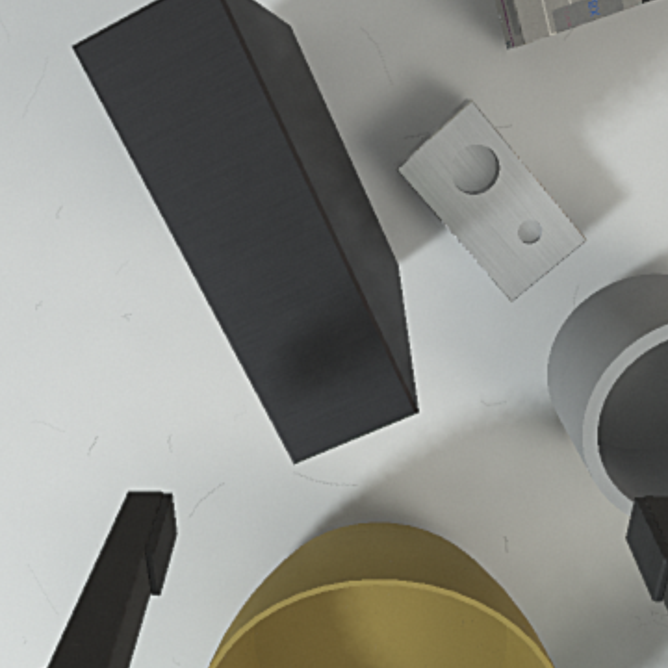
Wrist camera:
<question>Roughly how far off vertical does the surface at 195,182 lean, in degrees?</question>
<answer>About 90 degrees.</answer>
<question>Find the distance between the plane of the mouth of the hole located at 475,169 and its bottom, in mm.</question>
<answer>About 8 millimeters.</answer>
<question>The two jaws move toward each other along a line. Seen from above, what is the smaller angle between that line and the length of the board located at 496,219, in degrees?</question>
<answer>About 47 degrees.</answer>
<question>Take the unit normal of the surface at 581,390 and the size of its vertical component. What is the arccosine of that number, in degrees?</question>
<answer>About 90 degrees.</answer>
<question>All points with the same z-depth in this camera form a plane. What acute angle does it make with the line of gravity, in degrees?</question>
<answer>About 73 degrees.</answer>
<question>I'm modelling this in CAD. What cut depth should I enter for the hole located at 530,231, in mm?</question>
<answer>About 3 millimeters.</answer>
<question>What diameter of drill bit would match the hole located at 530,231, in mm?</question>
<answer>About 8 millimeters.</answer>
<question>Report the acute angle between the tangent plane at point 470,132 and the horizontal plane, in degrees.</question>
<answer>About 0 degrees.</answer>
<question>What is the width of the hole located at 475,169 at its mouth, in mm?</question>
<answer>About 16 millimeters.</answer>
